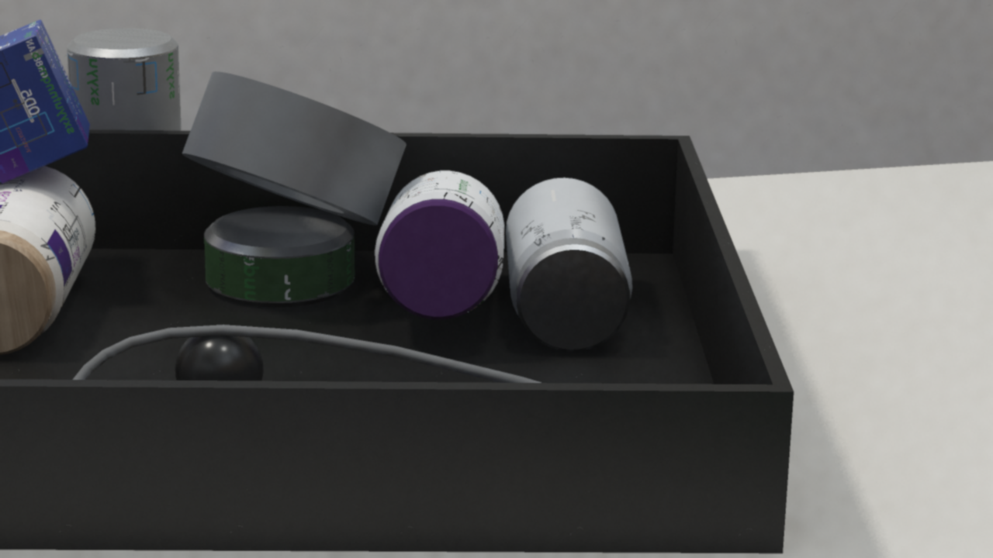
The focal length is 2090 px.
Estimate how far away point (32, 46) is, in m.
1.109
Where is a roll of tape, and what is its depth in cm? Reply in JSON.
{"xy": [294, 147], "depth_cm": 110.8}
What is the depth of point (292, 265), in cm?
115.2
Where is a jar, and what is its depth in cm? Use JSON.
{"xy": [441, 246], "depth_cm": 107.2}
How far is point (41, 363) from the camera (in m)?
1.079
